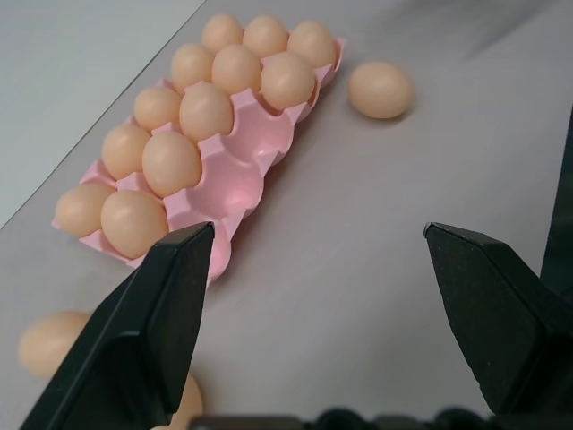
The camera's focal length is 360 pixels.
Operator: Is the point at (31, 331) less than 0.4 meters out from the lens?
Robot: yes
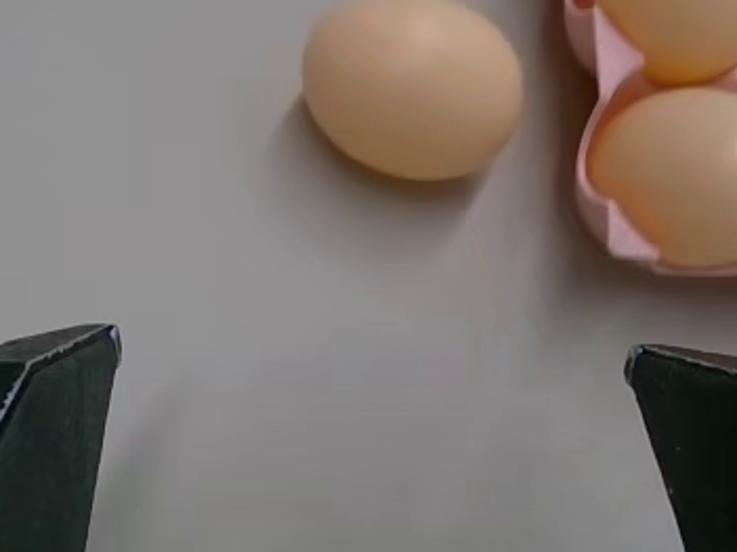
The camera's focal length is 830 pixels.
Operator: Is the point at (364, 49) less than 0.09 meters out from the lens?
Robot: no
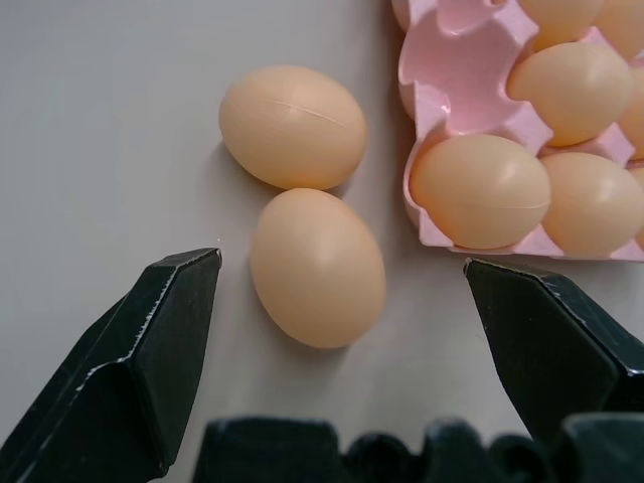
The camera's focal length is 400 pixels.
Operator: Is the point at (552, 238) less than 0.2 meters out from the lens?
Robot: yes
